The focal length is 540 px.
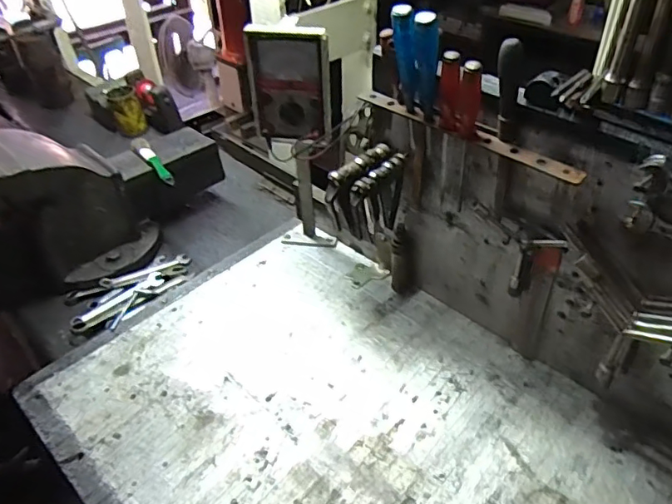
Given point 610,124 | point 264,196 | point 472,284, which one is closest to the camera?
point 610,124

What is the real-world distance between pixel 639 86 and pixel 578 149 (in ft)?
0.307

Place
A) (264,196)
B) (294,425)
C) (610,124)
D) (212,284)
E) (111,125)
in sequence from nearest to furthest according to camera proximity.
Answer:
(610,124), (294,425), (212,284), (264,196), (111,125)

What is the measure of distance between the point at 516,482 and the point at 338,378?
285 mm

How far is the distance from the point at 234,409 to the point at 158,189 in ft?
1.754

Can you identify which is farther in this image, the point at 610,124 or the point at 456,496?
the point at 456,496

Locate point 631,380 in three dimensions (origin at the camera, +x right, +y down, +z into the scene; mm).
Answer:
(400, 174, 711)

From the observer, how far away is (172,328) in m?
0.919

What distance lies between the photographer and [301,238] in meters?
1.084

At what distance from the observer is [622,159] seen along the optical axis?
1.850ft

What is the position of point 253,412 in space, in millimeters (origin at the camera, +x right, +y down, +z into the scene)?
(-120, 234, 785)

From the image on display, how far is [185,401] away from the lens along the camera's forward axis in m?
0.800

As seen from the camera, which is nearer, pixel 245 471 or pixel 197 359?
pixel 245 471

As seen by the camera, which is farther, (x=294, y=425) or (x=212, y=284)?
(x=212, y=284)

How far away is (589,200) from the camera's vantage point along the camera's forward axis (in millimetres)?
618

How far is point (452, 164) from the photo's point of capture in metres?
0.721

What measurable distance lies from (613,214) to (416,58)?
29.3 cm

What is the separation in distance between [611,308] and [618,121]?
0.666ft

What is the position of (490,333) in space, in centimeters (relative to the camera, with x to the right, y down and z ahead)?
(25.2, 13.2, 86.7)

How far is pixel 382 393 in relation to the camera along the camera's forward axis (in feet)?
2.605

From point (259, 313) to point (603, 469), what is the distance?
22.38 inches

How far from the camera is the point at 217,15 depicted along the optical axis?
1635 millimetres

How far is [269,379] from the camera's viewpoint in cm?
82.7
